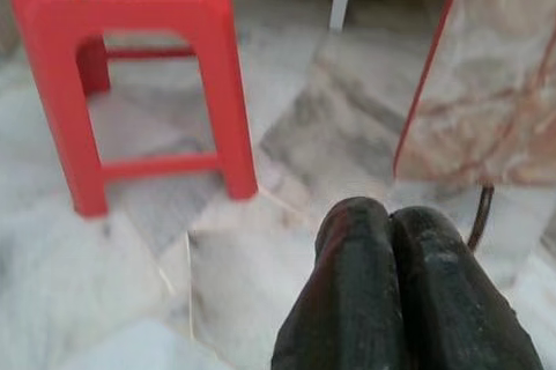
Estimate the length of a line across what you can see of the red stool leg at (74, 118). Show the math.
Real size ≈ 6.0 cm
Edges: (50, 126), (88, 115)
Apparent size = √((88 - 50)² + (126 - 115)²) = 40 px
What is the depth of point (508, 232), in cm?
100.1
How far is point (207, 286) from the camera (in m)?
0.831
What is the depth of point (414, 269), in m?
0.070
